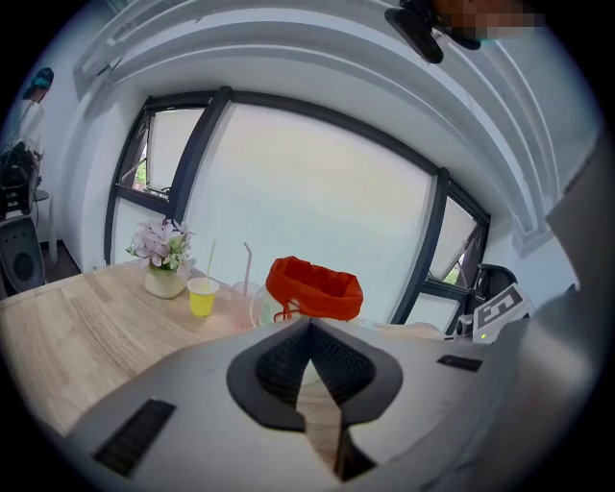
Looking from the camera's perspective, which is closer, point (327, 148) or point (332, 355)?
point (332, 355)

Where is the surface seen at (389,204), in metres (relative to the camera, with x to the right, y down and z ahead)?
(0.552, -0.257, 0.857)

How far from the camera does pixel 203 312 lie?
28.0 centimetres

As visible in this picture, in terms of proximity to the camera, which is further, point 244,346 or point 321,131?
point 321,131

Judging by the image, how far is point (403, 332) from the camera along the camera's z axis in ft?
1.541

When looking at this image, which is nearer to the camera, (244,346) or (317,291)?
(244,346)

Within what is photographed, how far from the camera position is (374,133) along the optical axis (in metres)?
0.740

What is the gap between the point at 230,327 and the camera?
0.955 feet

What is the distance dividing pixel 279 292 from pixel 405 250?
3.341 feet

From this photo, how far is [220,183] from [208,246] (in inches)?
15.71

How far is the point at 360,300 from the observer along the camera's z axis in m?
0.214

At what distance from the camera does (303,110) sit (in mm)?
720

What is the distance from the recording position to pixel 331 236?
85.0 cm

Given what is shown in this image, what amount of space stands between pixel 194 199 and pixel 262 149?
1.742ft

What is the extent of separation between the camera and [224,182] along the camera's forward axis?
0.770 metres

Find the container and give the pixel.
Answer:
(314,285)

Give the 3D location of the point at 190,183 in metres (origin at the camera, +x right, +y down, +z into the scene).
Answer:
(-0.705, -0.369, 0.711)

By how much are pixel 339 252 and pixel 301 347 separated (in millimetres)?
802
